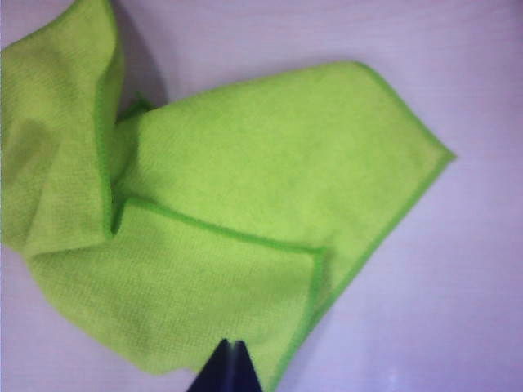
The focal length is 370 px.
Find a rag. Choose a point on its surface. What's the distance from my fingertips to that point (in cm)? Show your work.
Where the fingertips would meet: pixel (232, 345), depth: about 9.5 cm
Rag: pixel (220, 238), depth: about 21.0 cm
Ahead = object depth - fingertip depth = 21.0 - 9.5 = 11.5 cm
Right of the fingertips: about -1.8 cm
Down from the fingertips: about -1.5 cm
Total distance = sqrt(ahead^2 + right^2 + down^2) = sqrt(11.5^2 + (-1.8)^2 + (-1.5)^2) = 11.7 cm
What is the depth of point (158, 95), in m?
0.217
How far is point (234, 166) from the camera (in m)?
0.206
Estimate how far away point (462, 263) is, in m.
0.231
